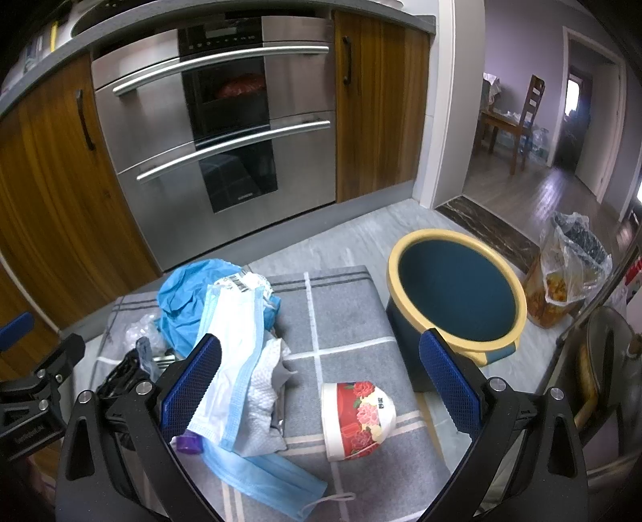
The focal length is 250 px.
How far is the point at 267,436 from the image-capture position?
0.201m

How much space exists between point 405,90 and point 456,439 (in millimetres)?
1021

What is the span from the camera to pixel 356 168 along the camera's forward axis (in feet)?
2.545

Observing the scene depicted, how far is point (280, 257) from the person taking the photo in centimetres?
79.3

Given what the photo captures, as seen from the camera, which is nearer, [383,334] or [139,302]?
[383,334]

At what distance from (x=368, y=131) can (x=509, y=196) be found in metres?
1.076

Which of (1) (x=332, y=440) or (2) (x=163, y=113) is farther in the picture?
(2) (x=163, y=113)

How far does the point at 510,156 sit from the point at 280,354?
277.5 cm

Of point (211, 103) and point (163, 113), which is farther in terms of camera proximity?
point (211, 103)

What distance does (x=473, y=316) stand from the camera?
1.466 ft

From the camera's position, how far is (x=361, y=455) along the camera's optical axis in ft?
0.655

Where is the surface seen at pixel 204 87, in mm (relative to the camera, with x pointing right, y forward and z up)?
(-254, 386, 384)

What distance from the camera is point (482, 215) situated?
96.5 cm

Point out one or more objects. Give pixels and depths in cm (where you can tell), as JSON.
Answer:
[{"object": "dining chair", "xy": [528, 121]}, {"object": "grey cloth", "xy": [345, 317], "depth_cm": 35.2}]

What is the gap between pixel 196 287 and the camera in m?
0.306

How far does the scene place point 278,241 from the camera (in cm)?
79.1

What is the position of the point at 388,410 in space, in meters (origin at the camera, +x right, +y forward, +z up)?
(0.073, 0.227, -0.157)

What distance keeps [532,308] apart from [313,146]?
32.19 inches
